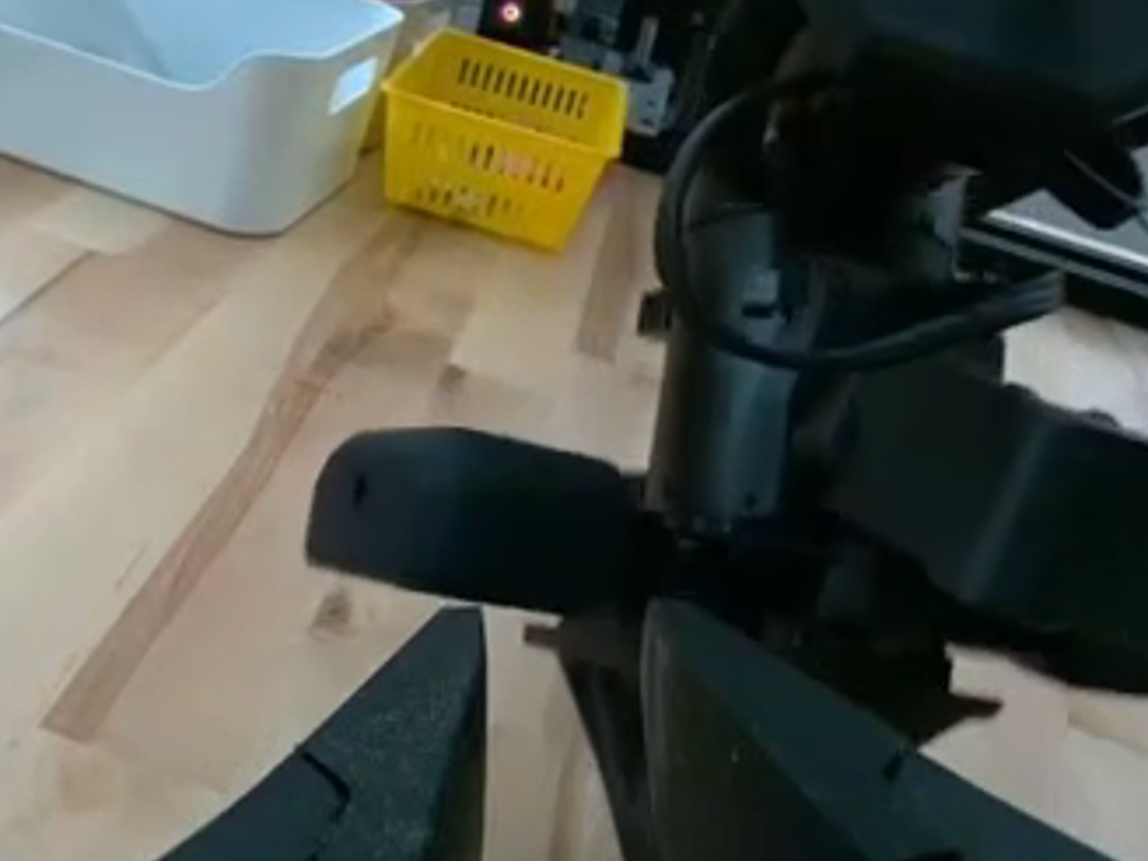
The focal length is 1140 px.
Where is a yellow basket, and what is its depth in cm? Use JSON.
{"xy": [516, 197], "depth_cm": 53.4}
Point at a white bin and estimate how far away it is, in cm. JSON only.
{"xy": [43, 68], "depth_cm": 46.1}
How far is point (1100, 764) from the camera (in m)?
0.330
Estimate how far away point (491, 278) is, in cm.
51.0
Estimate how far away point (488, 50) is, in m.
0.630
